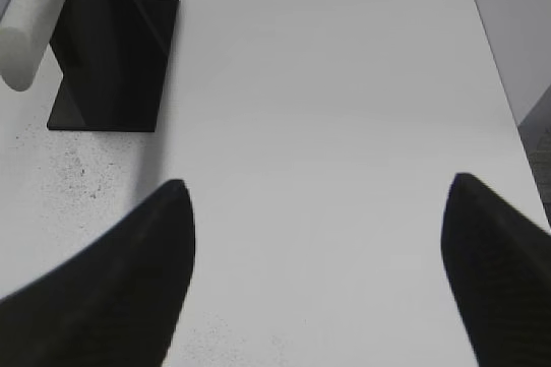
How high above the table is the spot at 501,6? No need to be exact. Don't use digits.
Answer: four centimetres
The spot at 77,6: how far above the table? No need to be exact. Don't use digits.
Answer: twelve centimetres
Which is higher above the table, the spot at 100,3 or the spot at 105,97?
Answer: the spot at 100,3
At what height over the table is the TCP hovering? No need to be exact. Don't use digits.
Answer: twenty-three centimetres
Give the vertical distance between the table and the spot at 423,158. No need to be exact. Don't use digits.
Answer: zero centimetres
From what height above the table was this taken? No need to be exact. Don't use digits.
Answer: thirty-four centimetres
